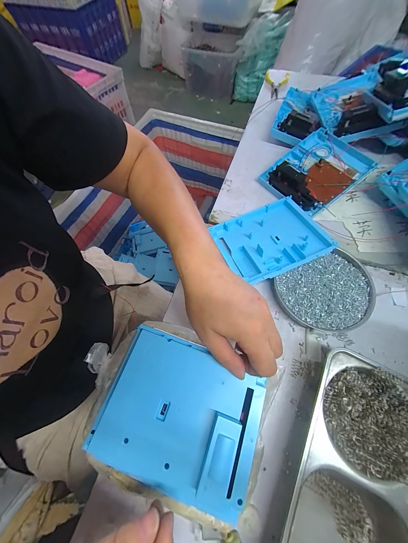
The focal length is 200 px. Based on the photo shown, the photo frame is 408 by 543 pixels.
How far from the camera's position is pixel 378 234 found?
13.39 inches

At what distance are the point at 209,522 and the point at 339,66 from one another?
213.0 cm

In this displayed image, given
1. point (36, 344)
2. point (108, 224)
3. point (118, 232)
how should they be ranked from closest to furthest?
point (36, 344) < point (108, 224) < point (118, 232)

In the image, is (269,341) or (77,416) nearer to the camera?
(269,341)

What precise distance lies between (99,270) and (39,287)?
0.194 m

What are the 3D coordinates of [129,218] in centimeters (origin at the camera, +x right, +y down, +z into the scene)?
(-41.5, -29.5, 111.4)

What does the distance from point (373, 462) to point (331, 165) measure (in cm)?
43.3

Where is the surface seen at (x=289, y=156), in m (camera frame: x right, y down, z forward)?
(0.170, -0.229, 0.396)

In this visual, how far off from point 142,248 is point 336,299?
81.7cm

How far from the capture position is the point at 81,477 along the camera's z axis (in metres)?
0.280

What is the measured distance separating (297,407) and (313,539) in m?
0.110

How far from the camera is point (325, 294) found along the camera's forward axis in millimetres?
294

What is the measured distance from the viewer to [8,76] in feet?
0.488

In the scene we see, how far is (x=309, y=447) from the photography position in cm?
20.6

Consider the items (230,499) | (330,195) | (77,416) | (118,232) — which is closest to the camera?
(230,499)

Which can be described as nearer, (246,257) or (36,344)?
(36,344)

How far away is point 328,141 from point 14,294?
538mm

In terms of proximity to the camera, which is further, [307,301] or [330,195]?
[330,195]

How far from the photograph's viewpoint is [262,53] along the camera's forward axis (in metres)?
1.351

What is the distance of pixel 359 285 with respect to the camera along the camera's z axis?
0.291m

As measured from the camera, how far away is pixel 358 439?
8.07 inches

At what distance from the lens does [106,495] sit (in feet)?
0.727

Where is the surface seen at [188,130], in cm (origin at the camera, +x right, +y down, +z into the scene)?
(-7.7, -68.7, 96.5)
